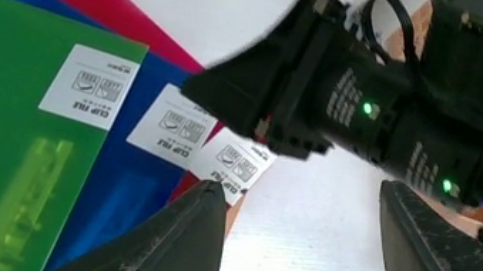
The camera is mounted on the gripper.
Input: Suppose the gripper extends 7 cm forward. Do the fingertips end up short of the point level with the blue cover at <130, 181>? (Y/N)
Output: Y.
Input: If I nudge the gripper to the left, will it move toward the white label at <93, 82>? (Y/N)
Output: Y.
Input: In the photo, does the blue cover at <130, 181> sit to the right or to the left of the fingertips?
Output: Left.
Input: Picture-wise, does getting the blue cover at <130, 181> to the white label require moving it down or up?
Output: Up.
